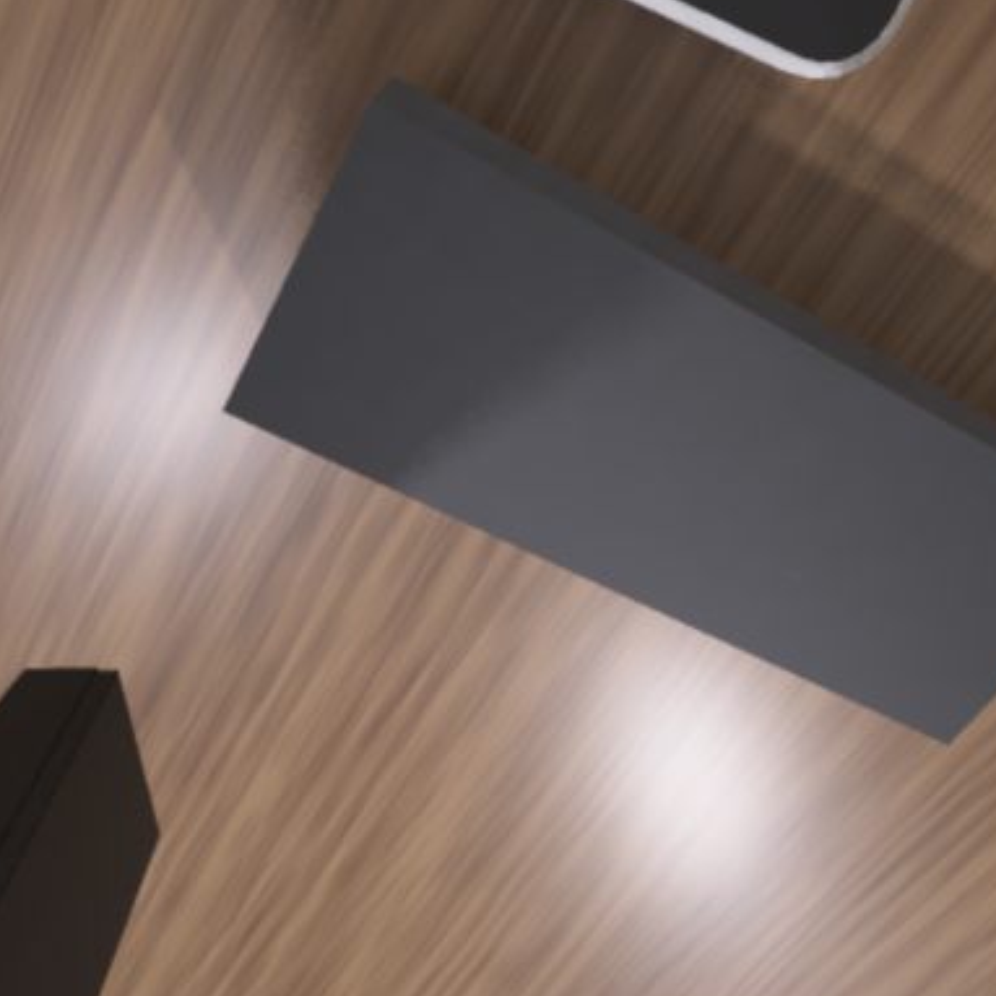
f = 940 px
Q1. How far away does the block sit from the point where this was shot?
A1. 12.2 cm

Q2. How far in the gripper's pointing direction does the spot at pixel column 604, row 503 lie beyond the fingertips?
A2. 3.5 cm

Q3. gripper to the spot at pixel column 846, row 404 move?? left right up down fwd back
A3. 3.4 cm right, then 2.1 cm up, then 3.6 cm forward

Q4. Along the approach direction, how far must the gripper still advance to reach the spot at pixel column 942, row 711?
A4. 3.4 cm

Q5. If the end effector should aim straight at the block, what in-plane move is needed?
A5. 1.0 cm right, then 1.8 cm up

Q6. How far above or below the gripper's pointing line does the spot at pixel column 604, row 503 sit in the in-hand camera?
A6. 0.7 cm up

